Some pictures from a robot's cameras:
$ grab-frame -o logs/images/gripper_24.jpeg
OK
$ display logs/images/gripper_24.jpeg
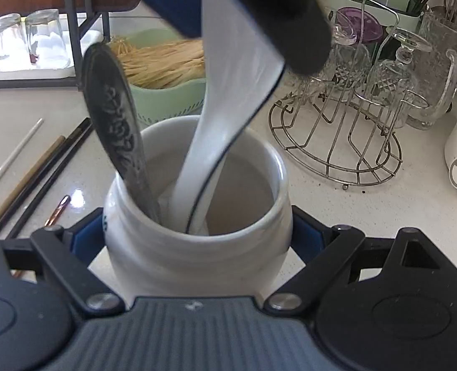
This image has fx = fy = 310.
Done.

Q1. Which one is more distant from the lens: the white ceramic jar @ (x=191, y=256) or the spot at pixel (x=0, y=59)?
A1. The spot at pixel (x=0, y=59)

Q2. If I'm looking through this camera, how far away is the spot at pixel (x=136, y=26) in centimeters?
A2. About 46.1 cm

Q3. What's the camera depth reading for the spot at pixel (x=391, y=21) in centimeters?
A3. About 34.9 cm

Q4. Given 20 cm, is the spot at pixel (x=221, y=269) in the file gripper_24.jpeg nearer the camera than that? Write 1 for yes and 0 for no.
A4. 1

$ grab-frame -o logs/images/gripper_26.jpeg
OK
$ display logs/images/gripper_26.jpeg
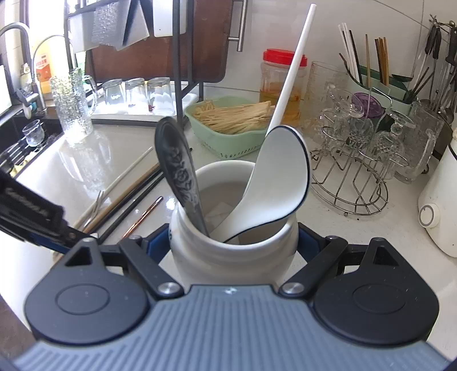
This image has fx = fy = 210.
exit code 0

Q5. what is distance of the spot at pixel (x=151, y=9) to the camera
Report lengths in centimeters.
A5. About 29.1 cm

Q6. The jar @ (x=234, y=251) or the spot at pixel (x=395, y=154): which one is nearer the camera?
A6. The jar @ (x=234, y=251)

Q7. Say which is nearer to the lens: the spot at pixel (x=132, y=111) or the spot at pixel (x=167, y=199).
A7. The spot at pixel (x=167, y=199)

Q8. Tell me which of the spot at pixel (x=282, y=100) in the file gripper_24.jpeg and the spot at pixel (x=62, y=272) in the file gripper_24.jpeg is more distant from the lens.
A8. The spot at pixel (x=282, y=100) in the file gripper_24.jpeg

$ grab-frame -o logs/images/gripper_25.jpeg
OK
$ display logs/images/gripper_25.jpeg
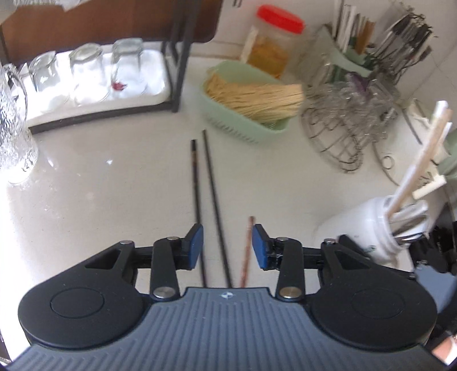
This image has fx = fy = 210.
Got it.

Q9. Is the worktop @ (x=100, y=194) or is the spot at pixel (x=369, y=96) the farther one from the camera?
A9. The spot at pixel (x=369, y=96)

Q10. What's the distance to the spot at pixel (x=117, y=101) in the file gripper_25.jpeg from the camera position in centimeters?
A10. About 27.4 cm

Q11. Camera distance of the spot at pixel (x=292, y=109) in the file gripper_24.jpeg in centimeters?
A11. About 37.3 cm

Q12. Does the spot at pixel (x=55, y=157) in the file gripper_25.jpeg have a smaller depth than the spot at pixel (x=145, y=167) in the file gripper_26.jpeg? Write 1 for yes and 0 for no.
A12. 1

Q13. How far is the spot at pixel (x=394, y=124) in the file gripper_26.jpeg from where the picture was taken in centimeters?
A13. About 26.7 cm

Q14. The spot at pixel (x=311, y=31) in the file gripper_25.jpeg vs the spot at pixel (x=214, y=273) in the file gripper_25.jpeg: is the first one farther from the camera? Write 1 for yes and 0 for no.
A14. 1

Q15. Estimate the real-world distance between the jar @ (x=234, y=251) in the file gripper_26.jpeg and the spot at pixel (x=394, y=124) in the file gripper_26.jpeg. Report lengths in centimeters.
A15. About 34.4 cm

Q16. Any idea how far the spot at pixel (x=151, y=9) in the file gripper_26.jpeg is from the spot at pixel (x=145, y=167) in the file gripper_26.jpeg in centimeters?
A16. About 30.8 cm

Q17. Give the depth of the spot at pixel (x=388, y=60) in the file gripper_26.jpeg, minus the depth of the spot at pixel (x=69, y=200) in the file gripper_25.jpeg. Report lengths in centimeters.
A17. 14.0 cm

